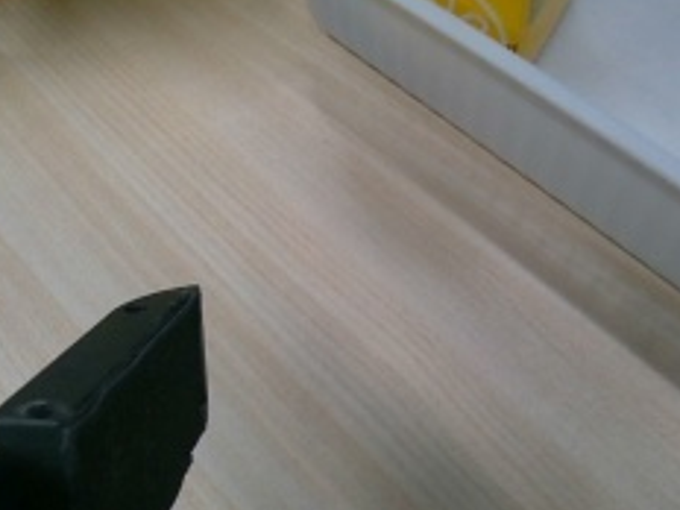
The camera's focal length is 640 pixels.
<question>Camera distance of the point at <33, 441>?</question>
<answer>Approx. 63 millimetres.</answer>
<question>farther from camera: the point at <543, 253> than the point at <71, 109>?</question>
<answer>Nope.</answer>
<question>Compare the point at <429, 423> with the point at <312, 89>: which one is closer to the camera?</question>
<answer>The point at <429, 423>.</answer>
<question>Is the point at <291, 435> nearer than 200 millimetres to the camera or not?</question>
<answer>Yep.</answer>
